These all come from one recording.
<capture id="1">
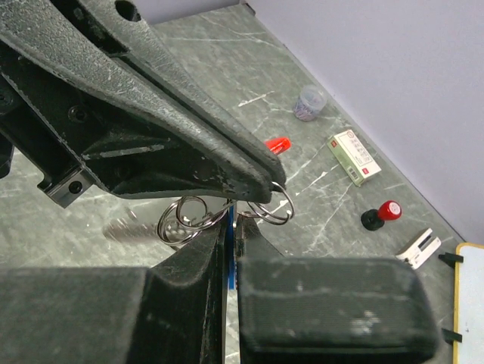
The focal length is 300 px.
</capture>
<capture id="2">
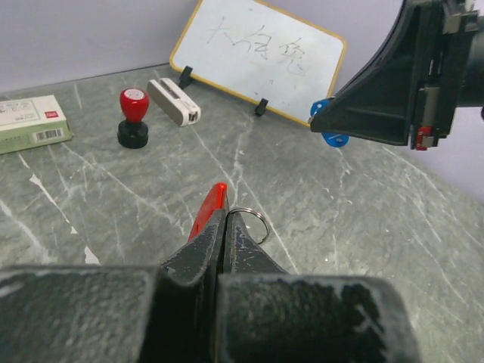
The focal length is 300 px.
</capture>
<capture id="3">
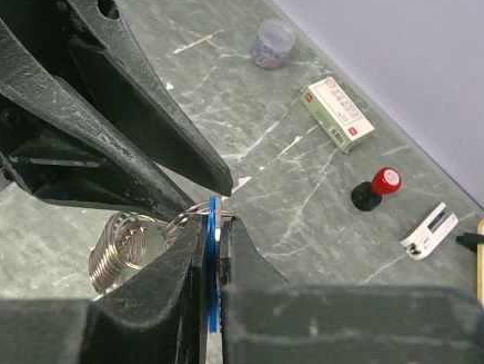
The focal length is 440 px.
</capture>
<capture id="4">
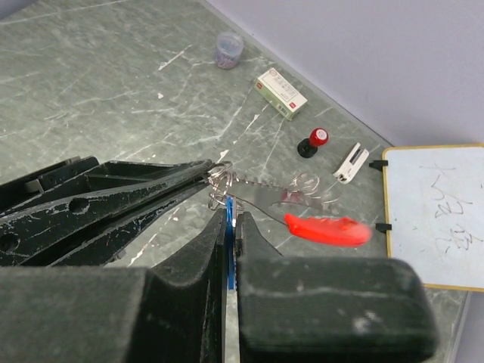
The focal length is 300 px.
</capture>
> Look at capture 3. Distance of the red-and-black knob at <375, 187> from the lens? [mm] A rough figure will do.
602mm
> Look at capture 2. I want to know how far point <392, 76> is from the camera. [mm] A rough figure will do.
202mm
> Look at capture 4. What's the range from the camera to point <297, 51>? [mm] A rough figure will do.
704mm
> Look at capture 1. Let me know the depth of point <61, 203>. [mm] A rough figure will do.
131mm
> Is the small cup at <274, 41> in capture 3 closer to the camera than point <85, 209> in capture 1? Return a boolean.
false
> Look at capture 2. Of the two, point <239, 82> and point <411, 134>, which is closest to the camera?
point <411, 134>
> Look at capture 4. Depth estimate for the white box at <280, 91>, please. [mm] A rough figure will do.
650mm
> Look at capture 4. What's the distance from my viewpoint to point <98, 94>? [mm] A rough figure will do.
578mm
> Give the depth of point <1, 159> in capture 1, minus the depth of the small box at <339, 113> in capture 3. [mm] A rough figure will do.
-466mm
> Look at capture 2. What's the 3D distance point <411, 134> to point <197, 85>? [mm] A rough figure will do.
437mm
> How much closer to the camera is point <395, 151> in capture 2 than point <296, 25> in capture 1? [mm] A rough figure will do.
110mm
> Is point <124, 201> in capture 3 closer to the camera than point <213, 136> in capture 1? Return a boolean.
false
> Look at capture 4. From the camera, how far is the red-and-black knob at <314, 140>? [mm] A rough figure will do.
597mm
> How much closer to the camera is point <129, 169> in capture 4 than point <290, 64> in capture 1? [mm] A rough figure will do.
537mm
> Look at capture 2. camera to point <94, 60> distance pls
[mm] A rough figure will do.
500mm
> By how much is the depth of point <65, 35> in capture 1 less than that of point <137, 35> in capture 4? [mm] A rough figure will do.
553mm
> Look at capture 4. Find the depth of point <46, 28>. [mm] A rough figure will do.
596mm
